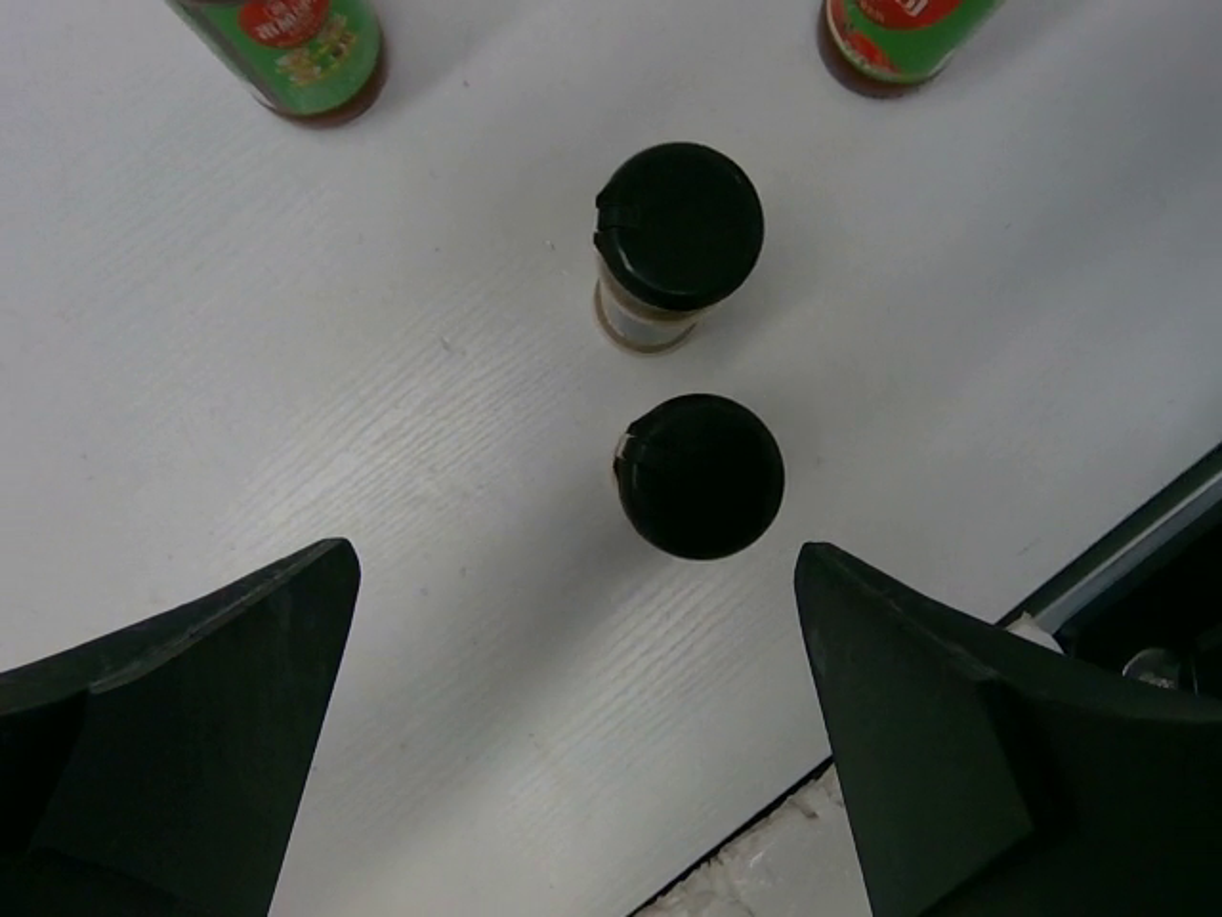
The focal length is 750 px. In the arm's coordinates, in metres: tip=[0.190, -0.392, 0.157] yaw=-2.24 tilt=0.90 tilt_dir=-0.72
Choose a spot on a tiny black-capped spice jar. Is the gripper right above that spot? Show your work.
Tiny black-capped spice jar: pixel (680, 214)
Where the gripper would land: (564, 519)
Error right in the picture: about 0.025 m
Error up in the picture: about 0.077 m
Picture right, in the arm's axes = (cos(yaw), sin(yaw)) = (cos(-2.24), sin(-2.24)) = (-0.620, -0.784)
Picture up, in the arm's axes = (-sin(yaw), cos(yaw)) = (0.784, -0.620)
Move = error right * picture right + error up * picture up = 0.025 * (-0.620, -0.784) + 0.077 * (0.784, -0.620) = (0.045, -0.067) m
Goal = tip + move = (0.190, -0.392) + (0.045, -0.067) = (0.235, -0.459) m
Distance to move = sqrt(0.045^2 + (-0.067)^2) = 0.081 m
Lined up (within 0.02 m)? 0.081 >= 0.02, so no
